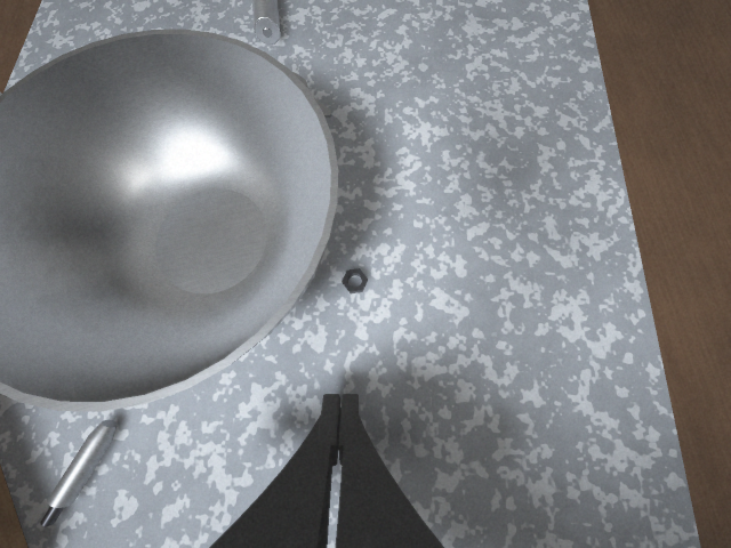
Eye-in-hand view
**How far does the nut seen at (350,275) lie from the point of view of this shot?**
~16.3 centimeters

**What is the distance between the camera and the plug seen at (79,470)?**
~13.7 centimeters

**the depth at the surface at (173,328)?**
~14.9 centimeters

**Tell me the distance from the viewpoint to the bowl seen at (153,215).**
~17.4 centimeters

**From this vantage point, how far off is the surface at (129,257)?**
~16.5 centimeters

